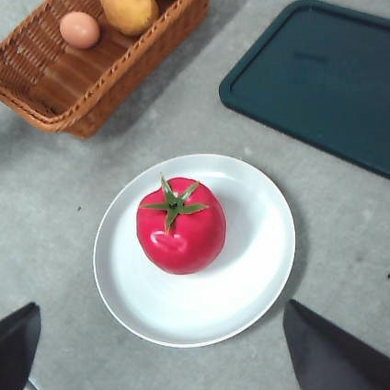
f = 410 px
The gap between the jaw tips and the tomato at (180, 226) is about 8 inches.
